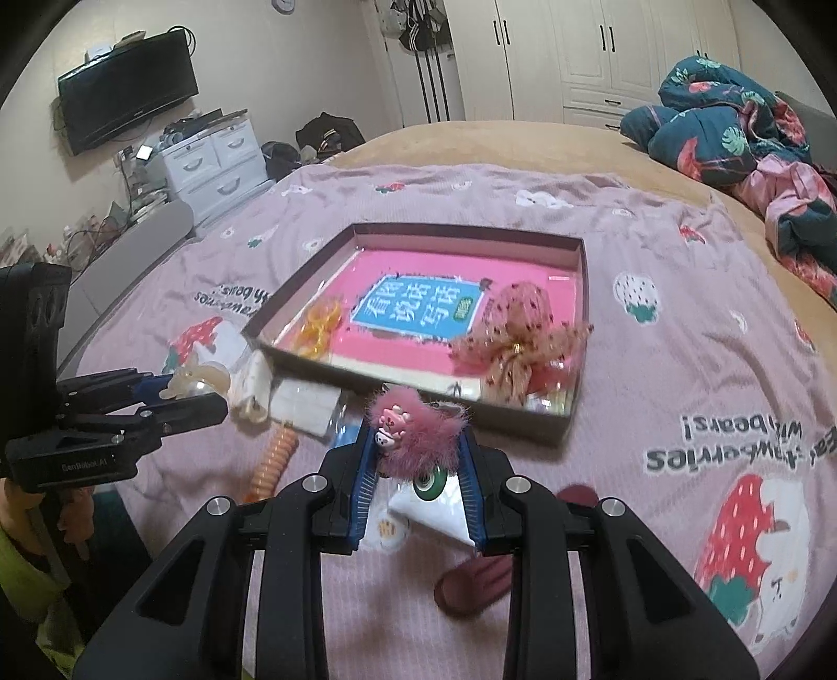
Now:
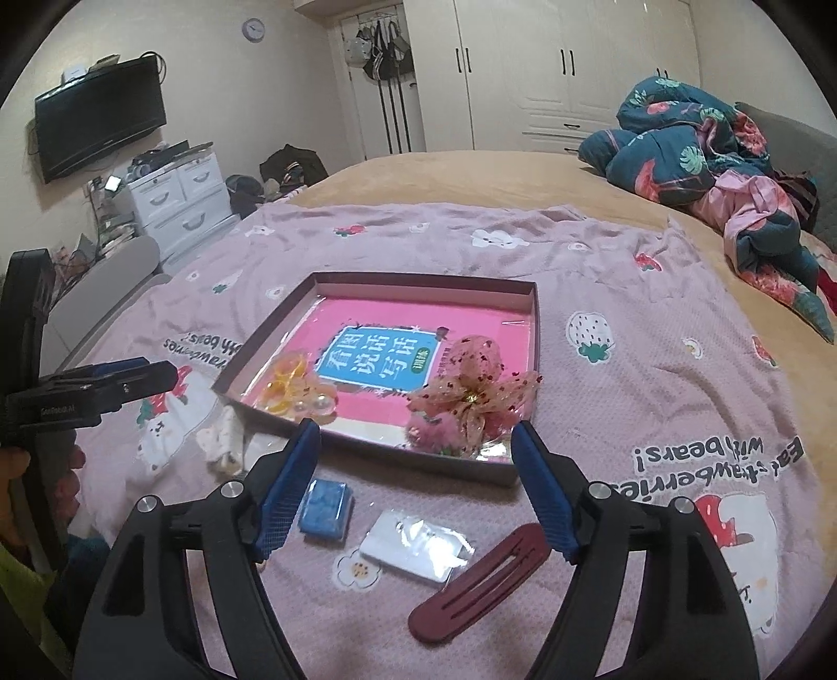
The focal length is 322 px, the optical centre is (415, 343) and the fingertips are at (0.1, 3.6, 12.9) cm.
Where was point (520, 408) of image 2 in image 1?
[569, 358]
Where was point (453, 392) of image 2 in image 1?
[499, 339]
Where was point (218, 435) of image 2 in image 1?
[244, 379]
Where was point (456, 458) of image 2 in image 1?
[503, 407]
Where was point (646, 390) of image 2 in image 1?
[693, 356]
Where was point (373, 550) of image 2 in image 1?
[402, 507]
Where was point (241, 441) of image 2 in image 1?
[269, 386]
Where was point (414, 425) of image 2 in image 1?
[455, 372]
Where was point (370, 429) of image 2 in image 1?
[407, 376]
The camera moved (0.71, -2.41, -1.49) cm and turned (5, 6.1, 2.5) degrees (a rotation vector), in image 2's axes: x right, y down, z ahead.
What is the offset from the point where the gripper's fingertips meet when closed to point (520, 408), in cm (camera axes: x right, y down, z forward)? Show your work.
Same point in image 1: (569, 358)
Lens distortion: small
With the camera's turn undone = (569, 358) rotated by (-5, -6.1, -2.5) degrees = (531, 379)
Disparity in y = 379 - 408 = -29 px
Pixels from centre = 379 - 343 = 36 px
Depth = (focal length · move down - pixels from centre · move ahead) / disparity = (322 · (-2.41) - 36 · (-1.49)) / (-29) = (-776.02 - (-53.64)) / (-29) = -722.38 / (-29) = 24.9 cm
Right of the camera ≈ 8.5 cm
Down from the camera ≈ 5.3 cm
From the fingertips = (right, down, depth) - fingertips = (8.5, 5.3, 24.9) - (0.1, 3.6, 12.9) = (8.4, 1.7, 12.0) cm
If I closed now, would that point be between the fingertips? no
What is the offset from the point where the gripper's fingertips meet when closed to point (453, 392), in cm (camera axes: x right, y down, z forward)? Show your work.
Same point in image 1: (499, 339)
Lens distortion: small
With the camera's turn undone = (499, 339) rotated by (-5, -6.1, -2.5) degrees = (464, 364)
Disparity in y = 364 - 392 = -28 px
Pixels from centre = 364 - 343 = 21 px
Depth = (focal length · move down - pixels from centre · move ahead) / disparity = (322 · (-2.41) - 21 · (-1.49)) / (-28) = (-776.02 - (-31.29)) / (-28) = -744.73 / (-28) = 26.6 cm
Right of the camera = (x - centre x) · depth / focal length = (453 - 415) · 26.6 / 322 = 3.1 cm
Down from the camera = (y - centre y) · depth / focal length = (392 - 343) · 26.6 / 322 = 4.0 cm
From the fingertips = (right, down, depth) - fingertips = (3.1, 4.0, 26.6) - (0.1, 3.6, 12.9) = (3.0, 0.4, 13.7) cm
If I closed now, would that point be between the fingertips? no
